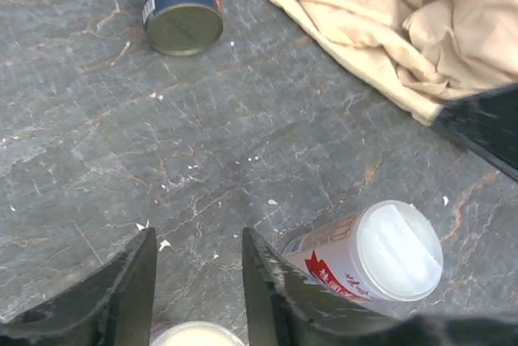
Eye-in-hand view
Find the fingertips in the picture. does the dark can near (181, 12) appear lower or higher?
higher
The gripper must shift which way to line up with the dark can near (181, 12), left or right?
left
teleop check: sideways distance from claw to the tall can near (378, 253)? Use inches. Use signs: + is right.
4.5
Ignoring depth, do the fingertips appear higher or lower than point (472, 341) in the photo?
higher
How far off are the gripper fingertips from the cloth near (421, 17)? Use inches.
16.5
